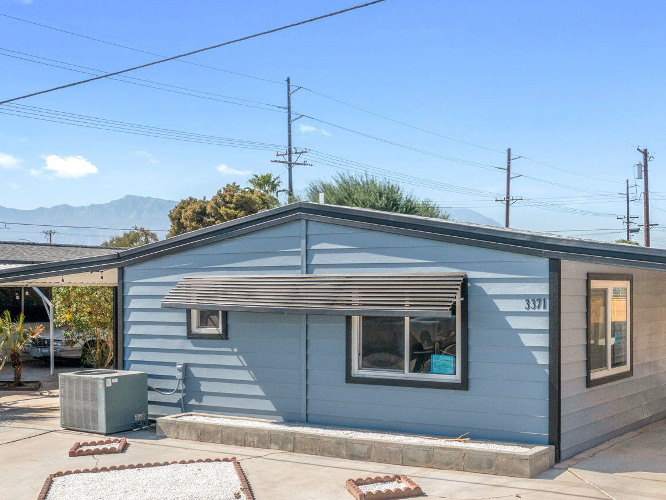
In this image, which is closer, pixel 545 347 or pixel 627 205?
pixel 545 347

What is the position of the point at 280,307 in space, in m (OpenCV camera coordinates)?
(-0.66, 0.74, 9.79)

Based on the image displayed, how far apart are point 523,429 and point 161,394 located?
5646mm

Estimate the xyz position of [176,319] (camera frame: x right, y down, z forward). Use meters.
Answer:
(-2.30, 1.04, 11.43)

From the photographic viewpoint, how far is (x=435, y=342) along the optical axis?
925 cm

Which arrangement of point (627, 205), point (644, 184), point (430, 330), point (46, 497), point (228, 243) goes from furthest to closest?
point (627, 205) → point (644, 184) → point (228, 243) → point (430, 330) → point (46, 497)

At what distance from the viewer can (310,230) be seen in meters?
10.3

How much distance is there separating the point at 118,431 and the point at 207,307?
8.05 feet

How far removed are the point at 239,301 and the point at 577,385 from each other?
14.6ft

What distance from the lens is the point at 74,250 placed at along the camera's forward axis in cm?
2818

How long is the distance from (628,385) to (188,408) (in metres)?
6.30

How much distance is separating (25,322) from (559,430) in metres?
17.8

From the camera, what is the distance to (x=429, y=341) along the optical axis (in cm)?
929

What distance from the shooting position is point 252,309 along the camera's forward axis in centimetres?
995

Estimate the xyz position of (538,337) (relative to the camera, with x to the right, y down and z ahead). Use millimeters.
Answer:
(2321, 995, 8474)

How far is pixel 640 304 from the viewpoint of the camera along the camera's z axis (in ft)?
34.5

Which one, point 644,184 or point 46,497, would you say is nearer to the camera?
point 46,497

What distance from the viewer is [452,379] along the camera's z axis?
355 inches

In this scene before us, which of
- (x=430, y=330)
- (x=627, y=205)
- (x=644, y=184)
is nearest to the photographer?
(x=430, y=330)

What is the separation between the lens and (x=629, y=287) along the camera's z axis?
10.1 meters

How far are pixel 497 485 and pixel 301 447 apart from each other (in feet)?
8.94

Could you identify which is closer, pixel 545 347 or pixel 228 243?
pixel 545 347

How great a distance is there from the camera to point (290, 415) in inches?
405
